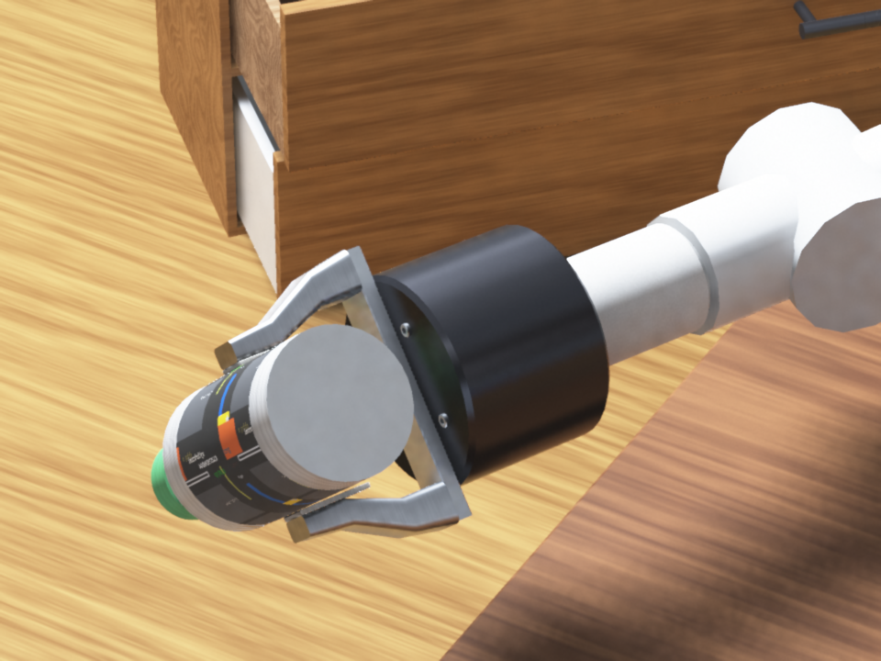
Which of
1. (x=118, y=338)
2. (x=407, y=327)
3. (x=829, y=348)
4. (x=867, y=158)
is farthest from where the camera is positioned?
(x=118, y=338)

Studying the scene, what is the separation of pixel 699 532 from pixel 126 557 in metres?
0.991

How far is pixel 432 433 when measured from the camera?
1.301 m

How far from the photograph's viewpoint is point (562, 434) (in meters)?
1.316

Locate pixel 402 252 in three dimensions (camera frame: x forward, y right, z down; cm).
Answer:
(254.6, -2.6, -5.3)

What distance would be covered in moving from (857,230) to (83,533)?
1.082m

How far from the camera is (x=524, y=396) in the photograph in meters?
1.291

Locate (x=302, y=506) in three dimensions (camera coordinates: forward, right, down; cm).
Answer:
(126.0, -4.7, 5.9)

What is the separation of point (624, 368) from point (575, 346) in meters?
1.207

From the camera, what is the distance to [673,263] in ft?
4.414

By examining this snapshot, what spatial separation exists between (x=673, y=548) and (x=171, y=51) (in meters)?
1.365

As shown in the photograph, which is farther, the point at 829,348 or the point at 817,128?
the point at 829,348

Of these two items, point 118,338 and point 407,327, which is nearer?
point 407,327

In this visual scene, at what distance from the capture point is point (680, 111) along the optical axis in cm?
254.9

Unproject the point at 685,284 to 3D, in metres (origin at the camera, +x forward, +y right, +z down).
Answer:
(1.346, 0.088, -0.017)

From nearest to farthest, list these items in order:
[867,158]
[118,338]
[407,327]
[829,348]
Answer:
[407,327] < [867,158] < [829,348] < [118,338]

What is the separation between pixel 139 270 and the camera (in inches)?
102.08

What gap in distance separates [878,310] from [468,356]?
19.3 centimetres

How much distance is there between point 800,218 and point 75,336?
122.5 centimetres

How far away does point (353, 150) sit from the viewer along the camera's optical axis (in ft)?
8.023

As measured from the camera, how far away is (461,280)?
1295mm

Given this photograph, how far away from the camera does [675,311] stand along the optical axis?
1345mm

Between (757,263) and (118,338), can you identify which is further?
(118,338)
